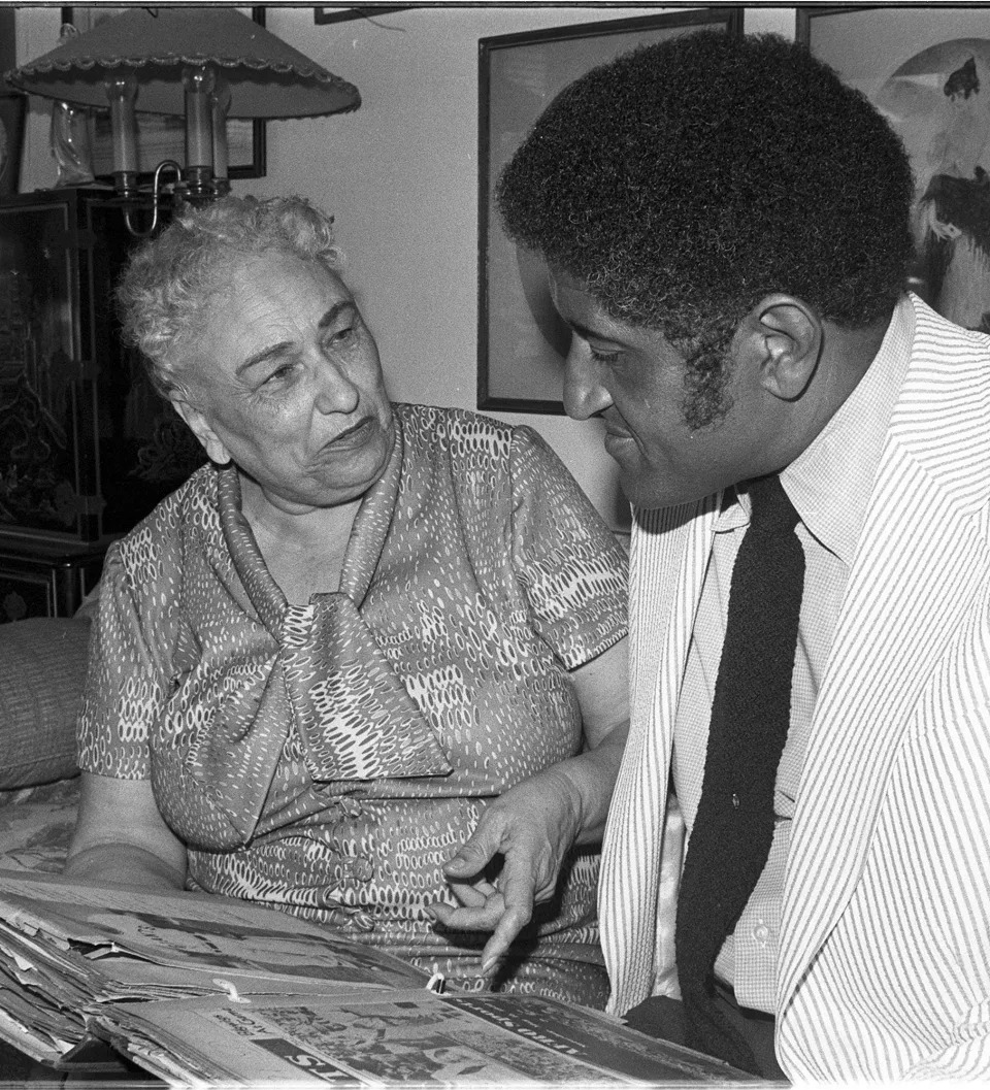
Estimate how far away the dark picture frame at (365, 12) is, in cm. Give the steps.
Endpoints: (313, 9), (418, 6)
True size ≈ 24.0 cm
Size in the image = sqrt((418 - 313)^2 + (9 - 6)^2) = 105 px
Focal length ≈ 1270 px
Distance = focal length * true size / size in the image = 1270 * 24.0 / 105 = 290.3 cm
